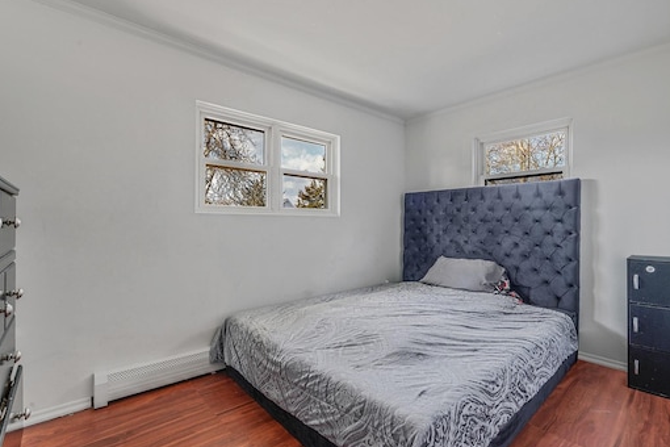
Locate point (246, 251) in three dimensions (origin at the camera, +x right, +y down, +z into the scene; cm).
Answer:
(-72, 23, 273)

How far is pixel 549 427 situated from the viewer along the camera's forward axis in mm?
1912

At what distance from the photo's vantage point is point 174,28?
2.22 metres

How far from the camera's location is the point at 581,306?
9.37 feet

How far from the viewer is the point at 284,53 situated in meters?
2.54

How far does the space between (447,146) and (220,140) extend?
240 centimetres

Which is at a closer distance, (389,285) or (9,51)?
(9,51)

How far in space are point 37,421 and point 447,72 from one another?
3.69 metres

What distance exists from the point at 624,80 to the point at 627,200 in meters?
0.92

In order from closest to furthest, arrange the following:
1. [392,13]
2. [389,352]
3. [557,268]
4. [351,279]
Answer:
[389,352] → [392,13] → [557,268] → [351,279]

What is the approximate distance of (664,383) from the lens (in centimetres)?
226

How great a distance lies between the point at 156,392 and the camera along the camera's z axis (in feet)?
7.31

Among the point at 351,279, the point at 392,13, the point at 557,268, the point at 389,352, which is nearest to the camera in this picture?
the point at 389,352

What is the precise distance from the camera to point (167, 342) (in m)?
2.32

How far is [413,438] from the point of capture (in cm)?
117

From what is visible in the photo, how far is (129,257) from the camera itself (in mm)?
2173

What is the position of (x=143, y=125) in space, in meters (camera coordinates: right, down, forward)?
(-1.28, -0.66, 2.23)

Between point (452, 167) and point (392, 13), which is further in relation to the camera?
point (452, 167)

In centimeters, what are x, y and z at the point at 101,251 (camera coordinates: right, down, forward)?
(-145, 17, 207)

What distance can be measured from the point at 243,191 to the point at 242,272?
2.22 feet

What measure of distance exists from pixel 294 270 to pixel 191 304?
0.94m

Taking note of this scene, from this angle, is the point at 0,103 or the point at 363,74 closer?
the point at 0,103

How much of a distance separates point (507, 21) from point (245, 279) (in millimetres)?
2570
